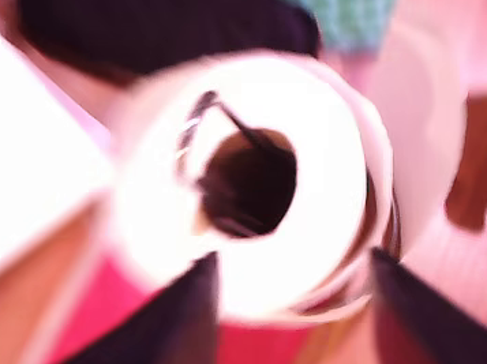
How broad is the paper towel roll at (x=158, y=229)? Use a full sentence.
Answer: In reality, the paper towel roll at (x=158, y=229) is 0.100 m wide.
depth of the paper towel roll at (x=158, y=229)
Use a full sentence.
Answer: The camera is separated from the paper towel roll at (x=158, y=229) by 0.242 m.
